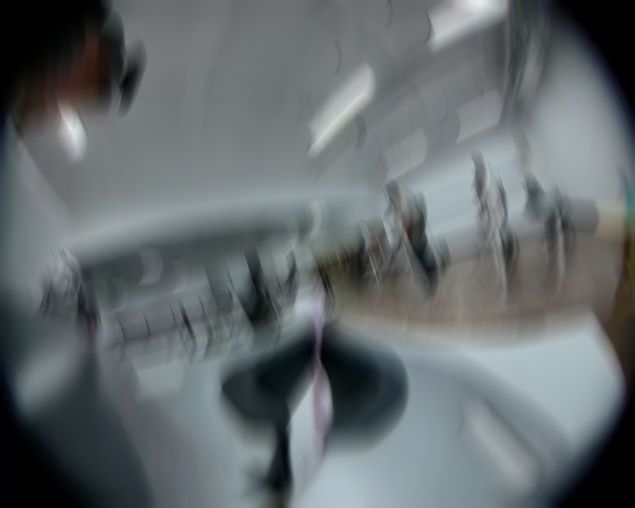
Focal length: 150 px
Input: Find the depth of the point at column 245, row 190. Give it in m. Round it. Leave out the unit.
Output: 2.5
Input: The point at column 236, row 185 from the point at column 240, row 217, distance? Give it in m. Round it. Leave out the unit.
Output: 0.7
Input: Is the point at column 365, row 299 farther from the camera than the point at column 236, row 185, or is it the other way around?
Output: point at column 365, row 299
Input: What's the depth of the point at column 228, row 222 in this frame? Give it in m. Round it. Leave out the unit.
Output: 2.3
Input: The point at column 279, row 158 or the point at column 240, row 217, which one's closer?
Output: point at column 240, row 217
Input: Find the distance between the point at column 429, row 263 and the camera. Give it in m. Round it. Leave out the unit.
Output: 2.1
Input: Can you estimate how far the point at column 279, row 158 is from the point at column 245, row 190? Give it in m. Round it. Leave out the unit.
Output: 1.2
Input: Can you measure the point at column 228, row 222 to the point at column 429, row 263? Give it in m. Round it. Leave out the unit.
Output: 3.4
